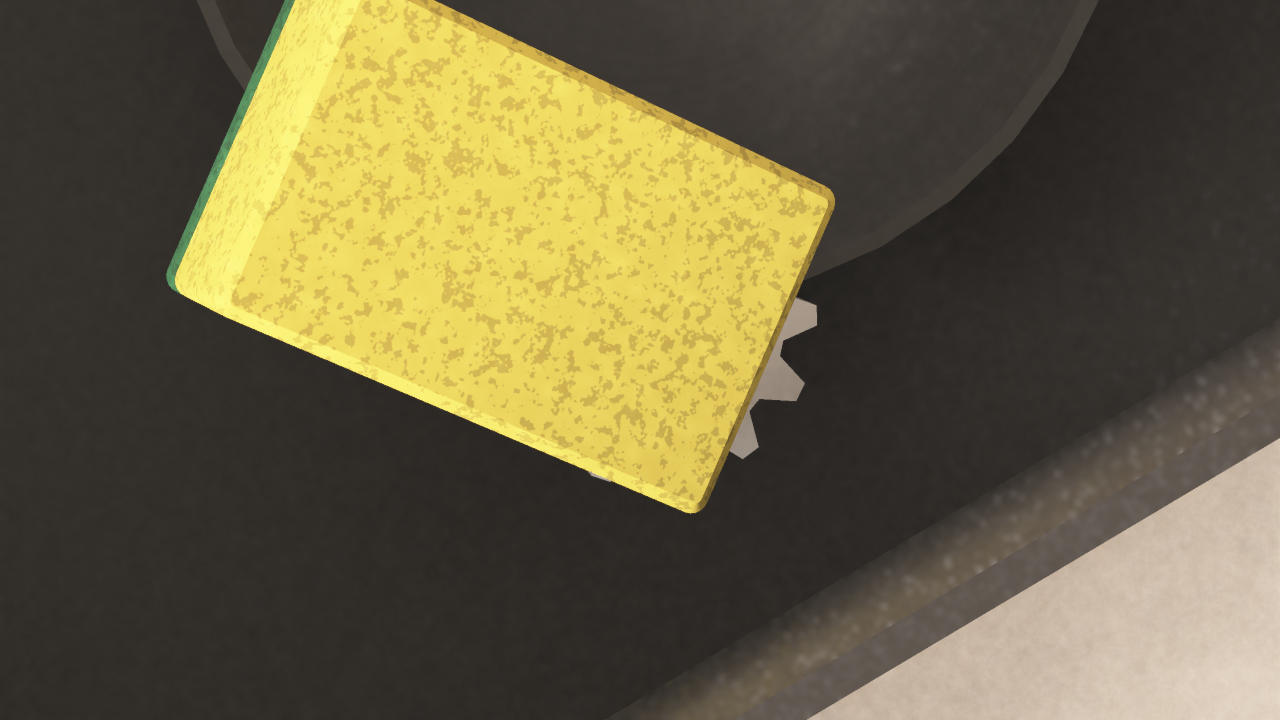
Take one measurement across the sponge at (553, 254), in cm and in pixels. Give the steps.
Actual size ~ 9.6 cm
Endpoints: (234, 117), (772, 349)
Apparent size = sqrt((772 - 234)**2 + (349 - 117)**2) = 586 px
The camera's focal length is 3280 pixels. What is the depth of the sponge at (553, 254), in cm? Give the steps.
Distance = focal length * actual size / apparent size = 3280 * 9.6 / 586 = 53.7 cm
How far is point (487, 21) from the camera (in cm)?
64.4
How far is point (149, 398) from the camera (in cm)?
64.7
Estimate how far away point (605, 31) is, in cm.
64.6
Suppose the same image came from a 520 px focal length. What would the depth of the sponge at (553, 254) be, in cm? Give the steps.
Distance = focal length * actual size / apparent size = 520 * 9.6 / 586 = 8.5 cm
